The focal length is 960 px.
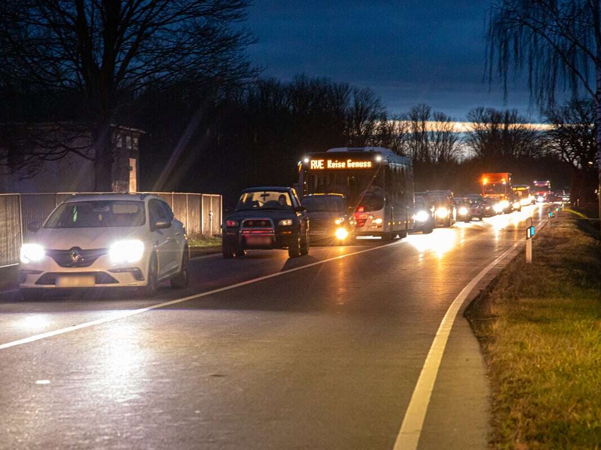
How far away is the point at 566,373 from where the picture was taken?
814 centimetres

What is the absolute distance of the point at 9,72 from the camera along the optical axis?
2996 cm

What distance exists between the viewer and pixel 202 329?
11304 mm

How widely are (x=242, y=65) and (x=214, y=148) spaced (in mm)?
41888

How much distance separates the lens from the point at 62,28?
101 ft

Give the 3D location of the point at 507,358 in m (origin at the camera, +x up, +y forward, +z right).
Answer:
(-1.24, 8.91, 1.91)

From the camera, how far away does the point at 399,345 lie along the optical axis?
10212 mm

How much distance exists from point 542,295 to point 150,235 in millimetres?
6143

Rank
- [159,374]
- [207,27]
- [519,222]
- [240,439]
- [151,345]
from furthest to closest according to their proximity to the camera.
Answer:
[519,222] > [207,27] > [151,345] > [159,374] > [240,439]

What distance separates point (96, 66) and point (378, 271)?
50.4 feet

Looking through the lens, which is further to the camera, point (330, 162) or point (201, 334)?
point (330, 162)

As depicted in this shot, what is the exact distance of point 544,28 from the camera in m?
26.6

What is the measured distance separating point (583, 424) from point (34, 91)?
90.4ft

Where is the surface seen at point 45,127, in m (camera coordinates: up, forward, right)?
(4.31, 42.51, -11.31)

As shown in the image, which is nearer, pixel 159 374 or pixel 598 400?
pixel 598 400

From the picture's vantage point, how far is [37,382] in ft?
26.1

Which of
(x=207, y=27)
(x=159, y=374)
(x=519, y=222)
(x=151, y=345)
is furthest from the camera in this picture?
(x=519, y=222)

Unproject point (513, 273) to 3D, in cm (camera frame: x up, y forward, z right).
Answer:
(-96, 1894, 419)

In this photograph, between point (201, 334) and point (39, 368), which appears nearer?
point (39, 368)

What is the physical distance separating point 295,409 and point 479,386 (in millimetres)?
1725

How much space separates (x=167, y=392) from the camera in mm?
7578

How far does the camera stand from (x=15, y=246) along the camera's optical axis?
975 inches

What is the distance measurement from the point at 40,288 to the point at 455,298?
6.35 meters
